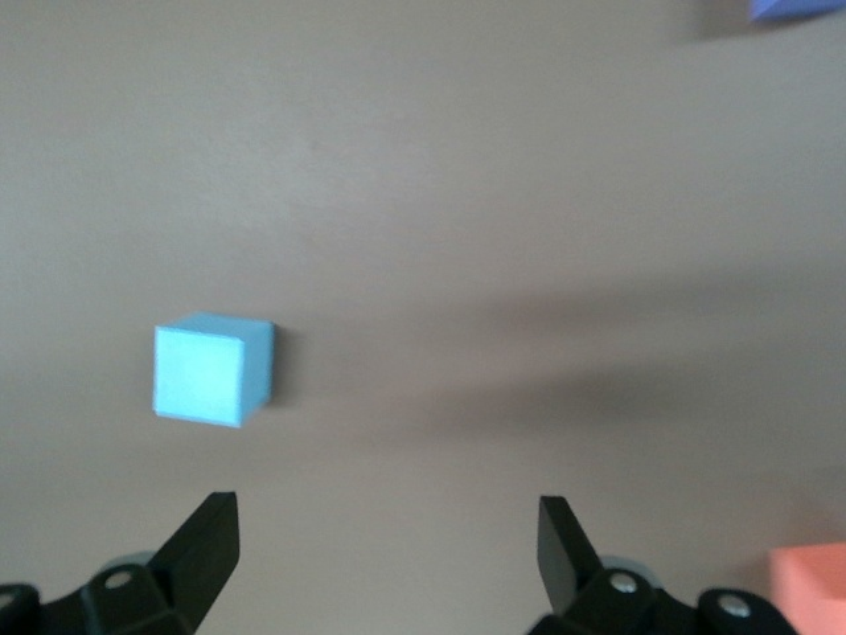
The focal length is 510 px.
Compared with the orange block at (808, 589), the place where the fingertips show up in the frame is higher.
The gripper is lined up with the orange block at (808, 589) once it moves 29.6 cm to the right and 16.4 cm down.
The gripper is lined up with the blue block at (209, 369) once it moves 13.1 cm to the left and 0.6 cm up.
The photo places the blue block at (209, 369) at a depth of 33.8 cm.
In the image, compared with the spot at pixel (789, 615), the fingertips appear higher.
